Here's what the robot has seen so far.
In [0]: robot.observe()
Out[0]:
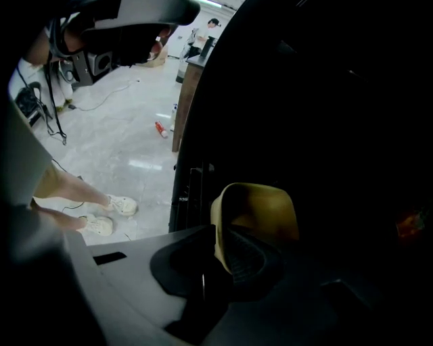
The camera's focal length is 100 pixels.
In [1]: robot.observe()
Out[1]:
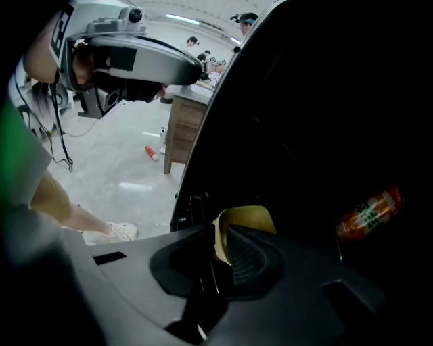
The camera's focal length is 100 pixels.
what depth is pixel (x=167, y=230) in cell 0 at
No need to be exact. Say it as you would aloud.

six hundred sixty millimetres

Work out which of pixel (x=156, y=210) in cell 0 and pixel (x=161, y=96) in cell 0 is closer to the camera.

pixel (x=156, y=210) in cell 0

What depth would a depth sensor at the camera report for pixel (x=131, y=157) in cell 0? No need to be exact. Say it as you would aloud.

seven hundred fifty-nine millimetres

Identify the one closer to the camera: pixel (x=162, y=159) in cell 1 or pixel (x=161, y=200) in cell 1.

pixel (x=161, y=200) in cell 1

